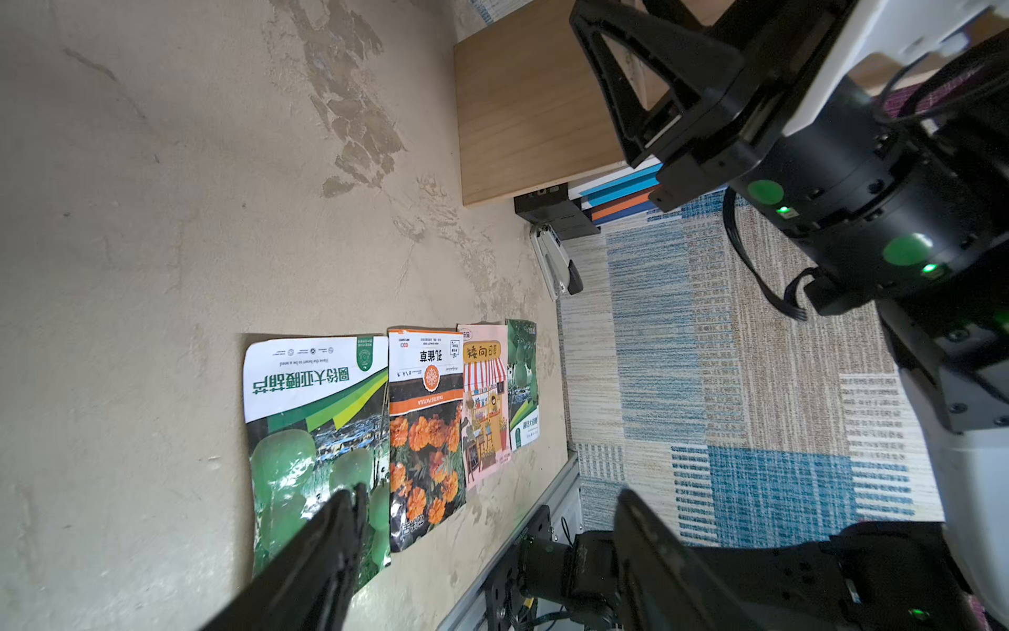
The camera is 228 mm above the table.
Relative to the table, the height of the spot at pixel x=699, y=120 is 241 mm.
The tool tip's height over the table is 177 mm.
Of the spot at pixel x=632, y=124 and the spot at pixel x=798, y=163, the spot at pixel x=632, y=124 is lower.
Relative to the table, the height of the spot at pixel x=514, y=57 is 82 mm.
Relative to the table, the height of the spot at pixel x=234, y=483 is 0 mm.
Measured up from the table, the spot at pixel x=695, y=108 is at 240 mm.
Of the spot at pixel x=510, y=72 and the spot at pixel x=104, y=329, the spot at pixel x=104, y=329 is lower.
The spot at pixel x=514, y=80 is 80 mm above the table.
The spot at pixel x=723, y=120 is 249 mm above the table.
